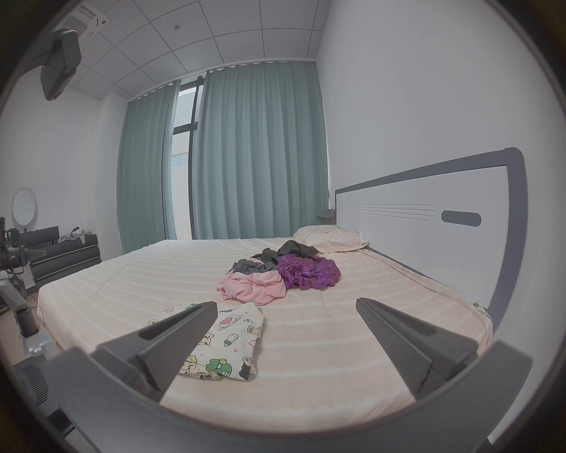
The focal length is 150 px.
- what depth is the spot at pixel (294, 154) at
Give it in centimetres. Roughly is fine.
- 174 cm
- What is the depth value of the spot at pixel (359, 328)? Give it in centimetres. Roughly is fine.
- 32 cm
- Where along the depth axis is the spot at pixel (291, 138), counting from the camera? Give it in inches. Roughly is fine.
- 67 in
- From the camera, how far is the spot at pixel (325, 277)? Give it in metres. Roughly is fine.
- 0.55 m
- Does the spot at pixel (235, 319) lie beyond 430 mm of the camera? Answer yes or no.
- no
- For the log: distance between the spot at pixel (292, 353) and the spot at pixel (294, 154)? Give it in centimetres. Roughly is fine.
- 187 cm
